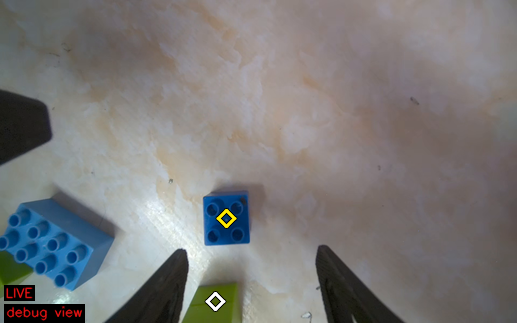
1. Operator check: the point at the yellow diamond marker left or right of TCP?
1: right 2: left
2
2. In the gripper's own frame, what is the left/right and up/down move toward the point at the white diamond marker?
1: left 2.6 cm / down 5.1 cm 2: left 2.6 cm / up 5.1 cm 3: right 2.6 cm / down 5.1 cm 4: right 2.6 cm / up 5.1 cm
1
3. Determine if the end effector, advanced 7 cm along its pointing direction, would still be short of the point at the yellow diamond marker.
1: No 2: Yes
1
